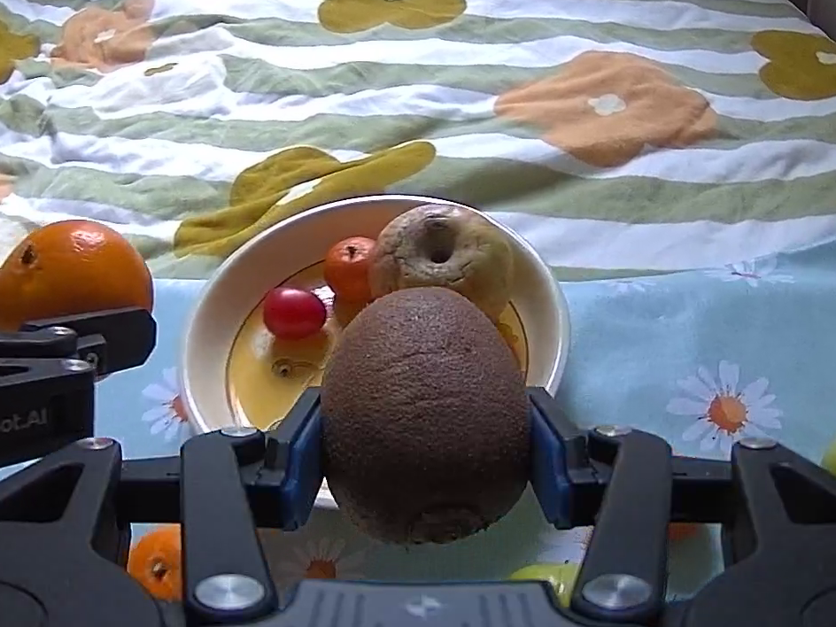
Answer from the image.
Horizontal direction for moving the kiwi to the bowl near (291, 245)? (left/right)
left
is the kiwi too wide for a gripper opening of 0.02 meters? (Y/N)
Y
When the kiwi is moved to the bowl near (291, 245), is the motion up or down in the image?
up
